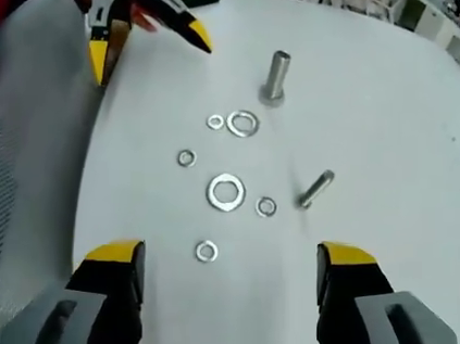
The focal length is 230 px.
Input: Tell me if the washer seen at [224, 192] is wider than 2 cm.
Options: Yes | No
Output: Yes
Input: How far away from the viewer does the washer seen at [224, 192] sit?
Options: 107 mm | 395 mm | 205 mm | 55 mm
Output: 205 mm
